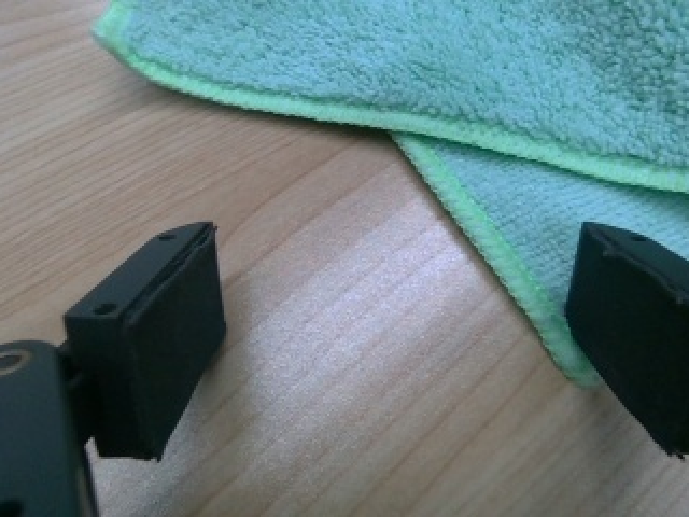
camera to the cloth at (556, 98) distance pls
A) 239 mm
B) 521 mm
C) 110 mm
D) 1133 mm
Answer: C
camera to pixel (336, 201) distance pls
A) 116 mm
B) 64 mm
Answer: A
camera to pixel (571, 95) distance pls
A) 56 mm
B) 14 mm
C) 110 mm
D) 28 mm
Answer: C
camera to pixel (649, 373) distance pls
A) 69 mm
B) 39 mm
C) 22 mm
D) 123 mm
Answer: A
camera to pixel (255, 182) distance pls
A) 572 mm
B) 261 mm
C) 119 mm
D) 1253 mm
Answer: C
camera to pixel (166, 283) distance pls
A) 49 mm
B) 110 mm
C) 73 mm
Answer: C
